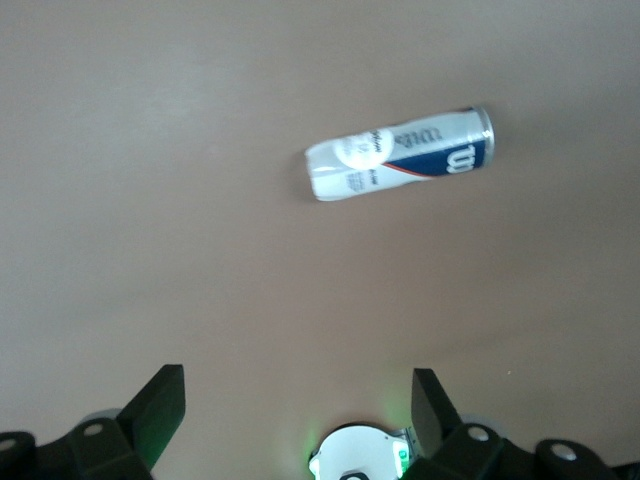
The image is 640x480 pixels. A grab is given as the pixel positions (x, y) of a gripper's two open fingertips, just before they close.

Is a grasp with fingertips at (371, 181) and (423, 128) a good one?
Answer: No

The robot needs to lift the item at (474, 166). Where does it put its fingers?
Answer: [[391, 118], [402, 189]]

